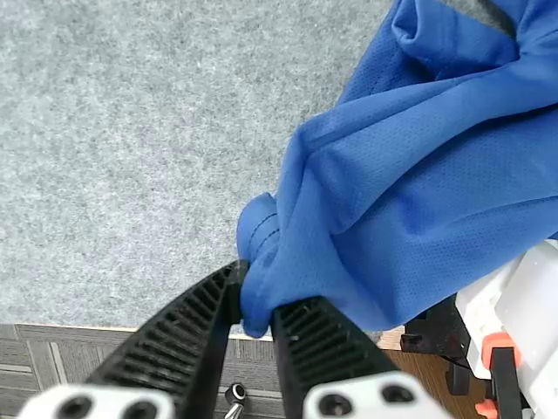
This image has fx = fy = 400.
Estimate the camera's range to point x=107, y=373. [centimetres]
8.4 cm
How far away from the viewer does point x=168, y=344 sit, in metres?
0.092 m
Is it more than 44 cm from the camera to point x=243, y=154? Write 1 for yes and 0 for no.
0
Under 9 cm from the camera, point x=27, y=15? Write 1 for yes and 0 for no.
0
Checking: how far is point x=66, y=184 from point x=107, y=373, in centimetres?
17.1 cm
